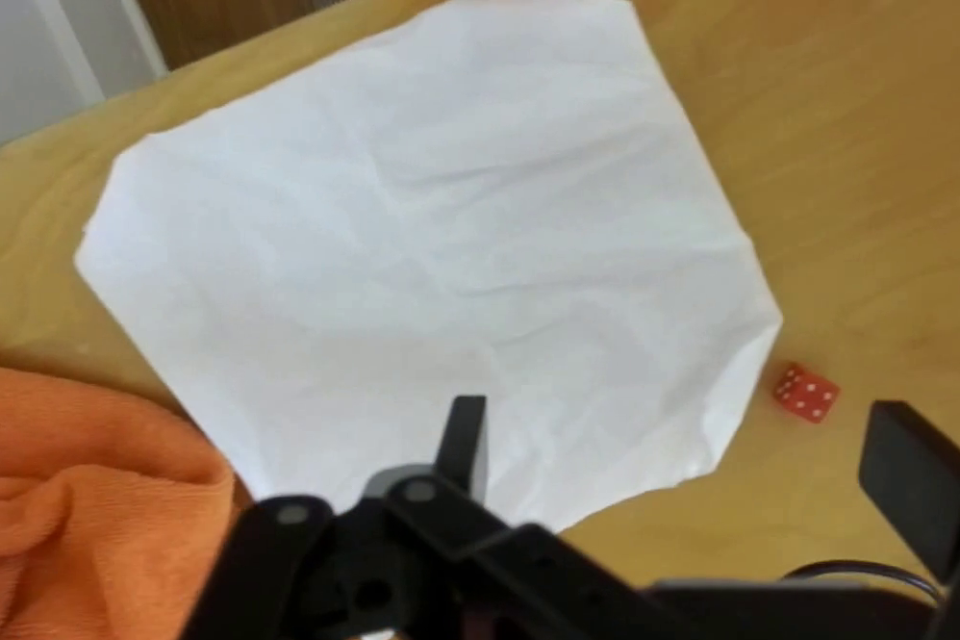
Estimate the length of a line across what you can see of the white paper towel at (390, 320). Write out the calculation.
Real span ≈ 20.6 cm
Opposite edges: (190, 411), (711, 176)
Span in the image = √((711 - 190)² + (411 - 176)²) = 572 px
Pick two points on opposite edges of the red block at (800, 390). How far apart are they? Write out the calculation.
Real span ≈ 2.0 cm
Opposite edges: (779, 380), (830, 406)
Span in the image = √((830 - 779)² + (406 - 380)²) = 57 px
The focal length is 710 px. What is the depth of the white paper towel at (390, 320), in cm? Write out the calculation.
Depth = focal length × real span / span in the image = 710 × 20.6 / 572 = 25.6 cm
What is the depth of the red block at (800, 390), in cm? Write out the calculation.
Depth = focal length × real span / span in the image = 710 × 2.0 / 57 = 24.9 cm
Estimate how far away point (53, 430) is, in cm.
25.8
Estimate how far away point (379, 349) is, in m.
0.257
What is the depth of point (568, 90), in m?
0.234
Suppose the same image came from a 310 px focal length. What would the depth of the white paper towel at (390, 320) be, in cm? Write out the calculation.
Depth = focal length × real span / span in the image = 310 × 20.6 / 572 = 11.2 cm
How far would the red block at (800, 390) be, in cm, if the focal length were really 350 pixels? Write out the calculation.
Depth = focal length × real span / span in the image = 350 × 2.0 / 57 = 12.3 cm
